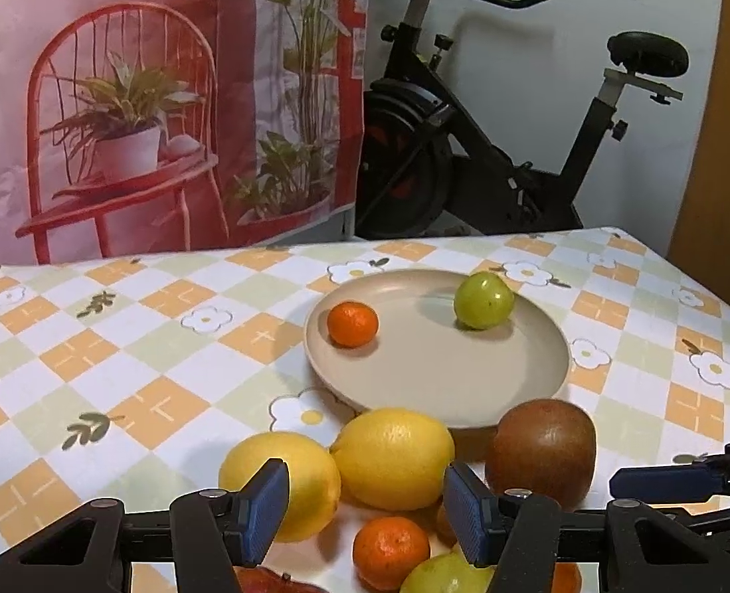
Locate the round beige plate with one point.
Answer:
(531, 390)

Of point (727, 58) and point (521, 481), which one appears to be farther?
point (727, 58)

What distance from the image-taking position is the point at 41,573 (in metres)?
0.058

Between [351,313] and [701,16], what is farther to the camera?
[701,16]

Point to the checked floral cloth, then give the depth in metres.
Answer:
(121, 370), 0.346 metres

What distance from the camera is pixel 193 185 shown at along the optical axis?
38.83 inches

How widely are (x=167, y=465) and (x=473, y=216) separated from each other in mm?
1285

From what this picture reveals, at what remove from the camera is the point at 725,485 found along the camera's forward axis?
175mm

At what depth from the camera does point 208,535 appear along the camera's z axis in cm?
8.1

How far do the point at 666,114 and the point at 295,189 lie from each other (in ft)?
3.544

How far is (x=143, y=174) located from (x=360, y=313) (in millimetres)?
699

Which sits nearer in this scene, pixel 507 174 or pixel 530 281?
pixel 530 281

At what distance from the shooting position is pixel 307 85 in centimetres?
114.9

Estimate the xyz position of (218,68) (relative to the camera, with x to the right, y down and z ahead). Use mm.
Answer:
(-298, -478, 923)

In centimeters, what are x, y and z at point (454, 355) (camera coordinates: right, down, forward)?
(6.8, 4.5, 37.6)

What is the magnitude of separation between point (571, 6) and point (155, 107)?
117.9 cm

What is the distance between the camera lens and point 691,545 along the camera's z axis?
0.066 m

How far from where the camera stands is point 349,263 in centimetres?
51.3

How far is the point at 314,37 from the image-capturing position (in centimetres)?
110.4
